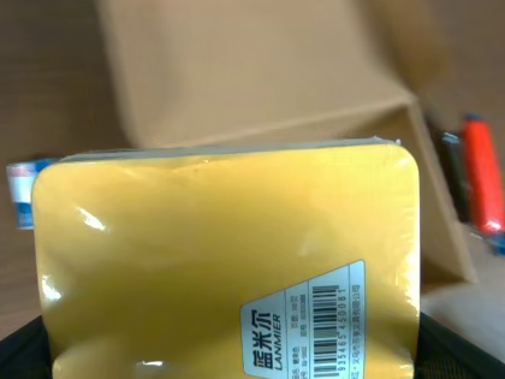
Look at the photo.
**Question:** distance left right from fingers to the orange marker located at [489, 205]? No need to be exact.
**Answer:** 23 cm to the right.

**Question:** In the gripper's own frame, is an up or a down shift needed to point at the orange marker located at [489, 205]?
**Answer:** Down.

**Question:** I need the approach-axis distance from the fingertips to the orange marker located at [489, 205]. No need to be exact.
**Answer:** Approx. 24 cm.

